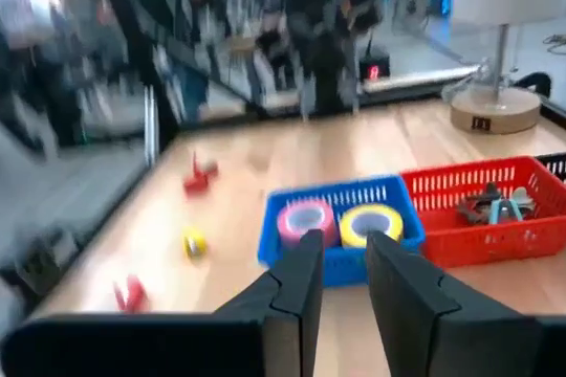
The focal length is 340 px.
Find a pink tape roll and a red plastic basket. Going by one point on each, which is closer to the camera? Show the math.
Pink tape roll: at (306, 215), depth ≈ 37.2 cm
Red plastic basket: at (461, 244), depth ≈ 31.3 cm
Comparison: 31.3 < 37.2
Answer: red plastic basket
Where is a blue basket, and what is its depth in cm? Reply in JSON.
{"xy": [383, 190], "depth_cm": 39.1}
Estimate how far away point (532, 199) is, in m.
0.37
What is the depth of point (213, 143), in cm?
70.6
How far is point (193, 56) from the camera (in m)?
0.69
